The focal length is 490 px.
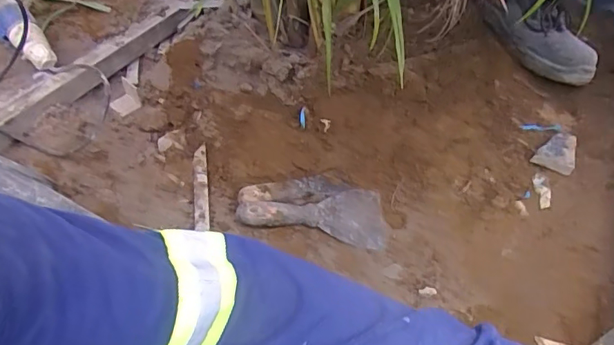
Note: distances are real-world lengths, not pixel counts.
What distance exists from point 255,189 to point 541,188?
1.345 ft

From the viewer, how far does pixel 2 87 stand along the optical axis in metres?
0.784

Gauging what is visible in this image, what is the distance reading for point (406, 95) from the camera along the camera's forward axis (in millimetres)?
765

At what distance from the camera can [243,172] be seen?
2.394ft

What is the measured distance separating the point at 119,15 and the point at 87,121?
0.319 m

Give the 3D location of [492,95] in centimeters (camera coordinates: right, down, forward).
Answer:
(30.6, -12.7, 81.4)

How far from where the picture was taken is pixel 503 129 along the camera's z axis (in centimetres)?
79.3

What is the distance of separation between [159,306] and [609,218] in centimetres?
63.0

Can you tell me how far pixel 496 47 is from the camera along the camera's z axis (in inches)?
34.41

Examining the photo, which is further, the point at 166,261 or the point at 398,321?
the point at 398,321

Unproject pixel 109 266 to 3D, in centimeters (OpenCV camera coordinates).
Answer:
(-11.9, 5.7, 29.8)

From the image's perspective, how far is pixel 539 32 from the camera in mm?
865

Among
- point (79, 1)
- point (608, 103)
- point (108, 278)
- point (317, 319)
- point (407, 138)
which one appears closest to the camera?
point (108, 278)

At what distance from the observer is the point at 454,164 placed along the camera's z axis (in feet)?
2.421

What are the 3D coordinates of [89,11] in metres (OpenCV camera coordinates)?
(-0.428, -0.317, 0.968)

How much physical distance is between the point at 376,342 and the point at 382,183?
0.366m

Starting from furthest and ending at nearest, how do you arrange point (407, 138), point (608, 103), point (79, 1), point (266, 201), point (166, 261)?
1. point (79, 1)
2. point (608, 103)
3. point (407, 138)
4. point (266, 201)
5. point (166, 261)

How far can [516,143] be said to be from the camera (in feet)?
2.534

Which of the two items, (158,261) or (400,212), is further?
(400,212)

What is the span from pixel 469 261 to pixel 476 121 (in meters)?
0.239

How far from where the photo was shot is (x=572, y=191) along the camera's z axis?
2.372 ft

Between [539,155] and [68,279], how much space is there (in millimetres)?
671
